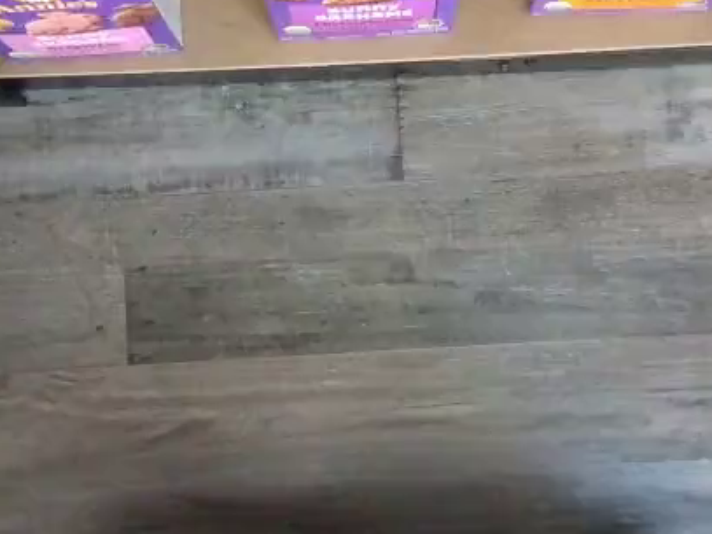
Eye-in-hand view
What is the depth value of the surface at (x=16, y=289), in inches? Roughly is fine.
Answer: 35 inches
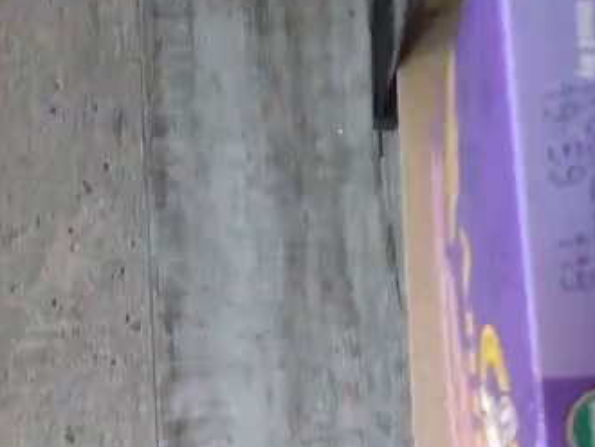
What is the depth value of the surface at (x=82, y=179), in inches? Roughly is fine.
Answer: 16 inches
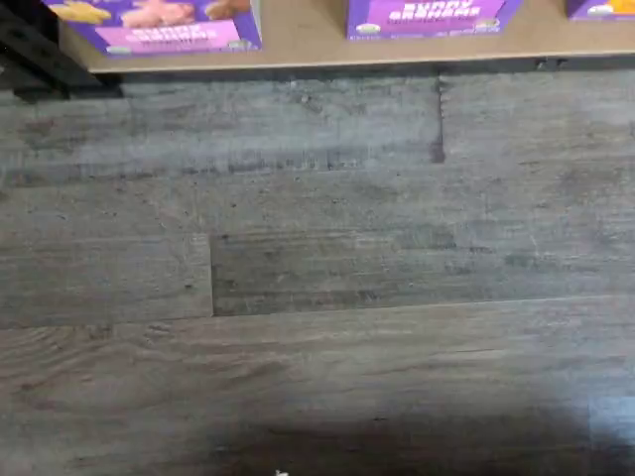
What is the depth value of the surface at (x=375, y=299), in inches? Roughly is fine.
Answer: 24 inches
